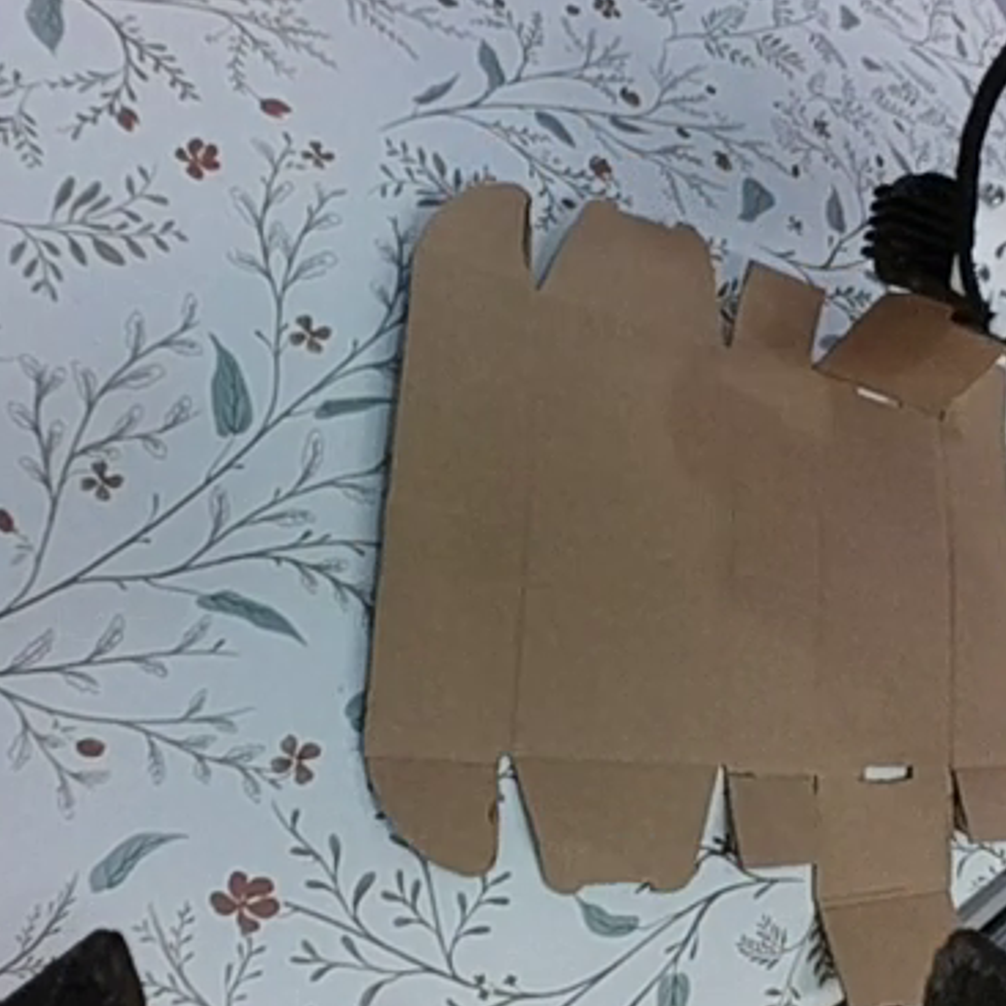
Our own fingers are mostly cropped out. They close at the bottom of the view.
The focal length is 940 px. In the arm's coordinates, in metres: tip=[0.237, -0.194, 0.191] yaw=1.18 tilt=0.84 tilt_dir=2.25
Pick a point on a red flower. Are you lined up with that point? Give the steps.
Red flower: pixel (250, 900)
Going straight down, the gripper lands at: (229, 854)
Offset right in the image ≈ 0.007 m
Offset up in the image ≈ -0.014 m
Image right, in the arm's axes = (cos(yaw), sin(yaw)) = (cos(1.18), sin(1.18)) = (0.381, 0.925)
Image up, in the arm's axes = (-sin(yaw), cos(yaw)) = (-0.925, 0.381)
Move = offset right × image right + offset up × image up = 0.007 × (0.381, 0.925) + (-0.014) × (-0.925, 0.381) = (0.016, 0.001) m
New position = tip + move = (0.237, -0.194) + (0.016, 0.001) = (0.253, -0.193) m
Length of the move = √(0.016² + 0.001²) = 0.016 m
Lined up (within 0.02 m)? 0.016 < 0.02, so yes
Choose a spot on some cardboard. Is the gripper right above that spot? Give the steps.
Cardboard: pixel (683, 557)
Going straight down, the gripper lands at: (229, 854)
Offset right in the image ≈ 0.165 m
Offset up in the image ≈ 0.109 m
Image right, in the arm's axes = (cos(yaw), sin(yaw)) = (cos(1.18), sin(1.18)) = (0.381, 0.925)
Image up, in the arm's axes = (-sin(yaw), cos(yaw)) = (-0.925, 0.381)
Move = offset right × image right + offset up × image up = 0.165 × (0.381, 0.925) + 0.109 × (-0.925, 0.381) = (-0.038, 0.194) m
New position = tip + move = (0.237, -0.194) + (-0.038, 0.194) = (0.199, 0.000) m
Length of the move = √((-0.038)² + 0.194²) = 0.198 m
Lined up (within 0.02 m)? 0.198 ≥ 0.02, so no
